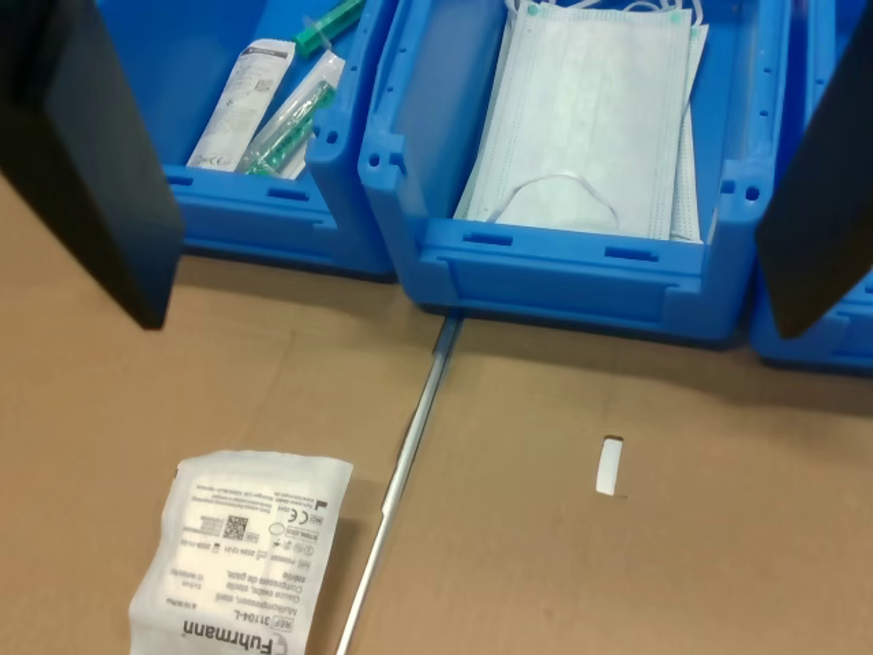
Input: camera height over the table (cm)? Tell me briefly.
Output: It's 32.4 cm up.
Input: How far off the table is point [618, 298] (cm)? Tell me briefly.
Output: It's 4.0 cm up.
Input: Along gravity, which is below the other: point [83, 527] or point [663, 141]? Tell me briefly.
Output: Point [83, 527] is lower.
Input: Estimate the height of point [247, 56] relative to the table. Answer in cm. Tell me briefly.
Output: Its height is 3.7 cm.
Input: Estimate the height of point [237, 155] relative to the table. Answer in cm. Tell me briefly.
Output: Its height is 2.7 cm.
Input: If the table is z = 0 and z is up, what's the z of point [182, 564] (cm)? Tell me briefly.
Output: Its height is 2.9 cm.
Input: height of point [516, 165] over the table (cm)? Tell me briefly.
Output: Its height is 3.3 cm.
